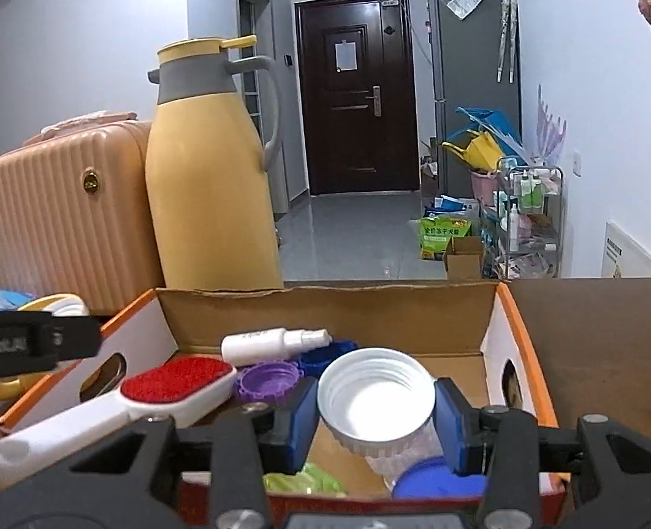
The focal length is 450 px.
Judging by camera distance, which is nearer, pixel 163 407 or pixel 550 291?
pixel 163 407

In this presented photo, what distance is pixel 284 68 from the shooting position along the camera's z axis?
415.1 centimetres

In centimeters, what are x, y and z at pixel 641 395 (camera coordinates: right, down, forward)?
(24.7, 10.3, 28.7)

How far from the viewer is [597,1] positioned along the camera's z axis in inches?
43.86

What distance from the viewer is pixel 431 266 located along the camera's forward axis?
270.7 cm

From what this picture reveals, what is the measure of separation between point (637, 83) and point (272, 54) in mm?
3544

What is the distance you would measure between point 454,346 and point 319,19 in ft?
15.006

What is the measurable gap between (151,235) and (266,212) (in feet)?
0.457

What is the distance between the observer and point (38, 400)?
0.263 metres

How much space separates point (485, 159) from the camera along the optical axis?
2.365 meters

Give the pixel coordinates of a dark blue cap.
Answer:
(327, 353)

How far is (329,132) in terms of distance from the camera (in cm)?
451.8

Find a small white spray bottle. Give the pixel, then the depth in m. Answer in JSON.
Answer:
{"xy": [271, 341], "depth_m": 0.383}

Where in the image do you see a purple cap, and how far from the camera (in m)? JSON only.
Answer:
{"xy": [268, 381], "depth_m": 0.346}

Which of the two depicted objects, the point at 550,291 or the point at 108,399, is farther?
the point at 550,291

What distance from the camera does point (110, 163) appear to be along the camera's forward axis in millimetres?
455

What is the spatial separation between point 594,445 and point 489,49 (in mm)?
2966

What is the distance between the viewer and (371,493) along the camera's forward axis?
0.827 ft

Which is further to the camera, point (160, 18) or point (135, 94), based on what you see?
point (135, 94)

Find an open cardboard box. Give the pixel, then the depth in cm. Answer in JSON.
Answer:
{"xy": [327, 314], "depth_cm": 39.6}

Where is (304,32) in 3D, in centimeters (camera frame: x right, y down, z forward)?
(-26.0, -236.9, 424.6)

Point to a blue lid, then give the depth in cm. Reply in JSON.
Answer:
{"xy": [437, 479], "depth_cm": 22.0}
